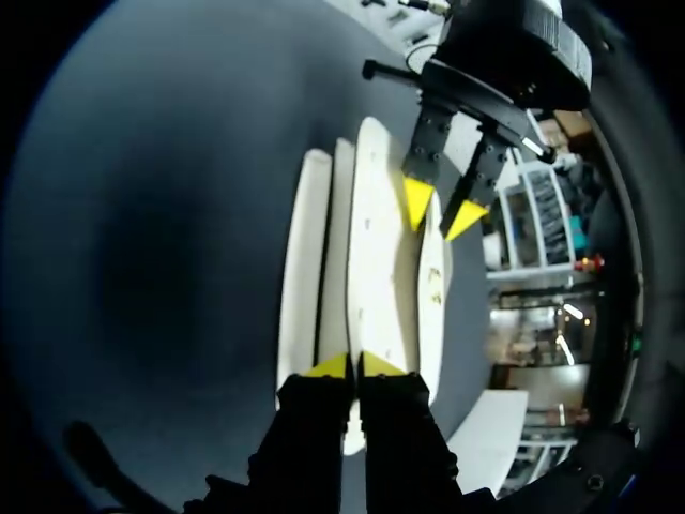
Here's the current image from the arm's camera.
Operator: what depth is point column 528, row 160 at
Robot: Estimated at 200.1 centimeters.
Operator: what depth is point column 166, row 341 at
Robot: Estimated at 8.1 centimeters.
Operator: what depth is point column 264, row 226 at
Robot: Estimated at 13.2 centimeters.
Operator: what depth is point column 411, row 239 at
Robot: Estimated at 15.9 centimeters.
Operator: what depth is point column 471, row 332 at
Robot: Estimated at 41.3 centimeters.
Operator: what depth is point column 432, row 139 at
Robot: Estimated at 12.4 centimeters.
